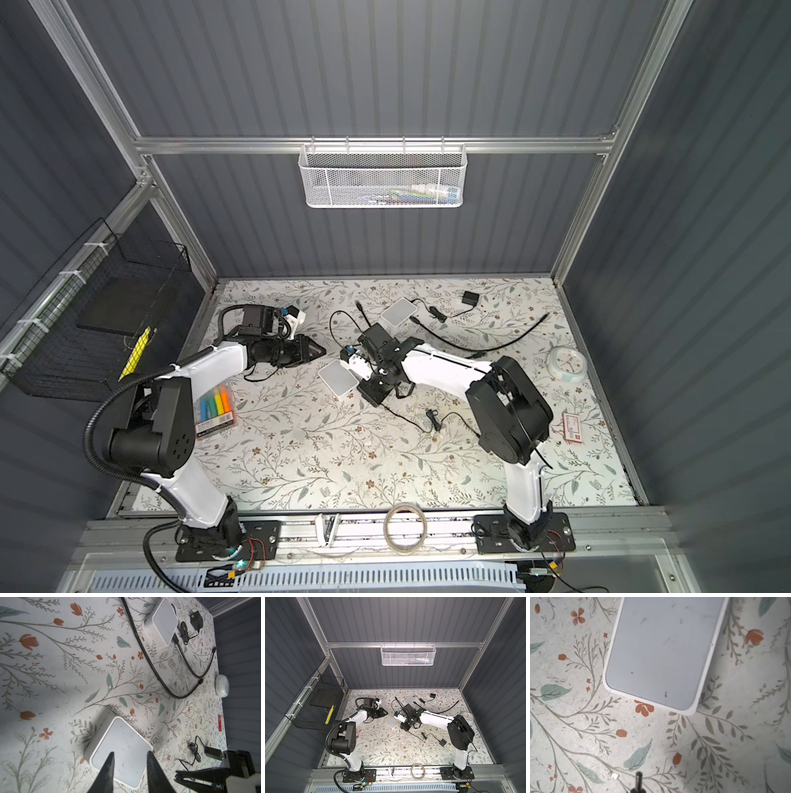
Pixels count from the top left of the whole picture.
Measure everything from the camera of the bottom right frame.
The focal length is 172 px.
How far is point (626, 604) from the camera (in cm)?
12.3
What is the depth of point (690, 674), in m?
0.114
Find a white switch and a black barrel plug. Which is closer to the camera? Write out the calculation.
White switch: at (669, 634), depth ≈ 11.7 cm
Black barrel plug: at (638, 784), depth ≈ 9.0 cm
Compare the depths: 9.0 < 11.7
Answer: black barrel plug
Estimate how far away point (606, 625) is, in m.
0.147
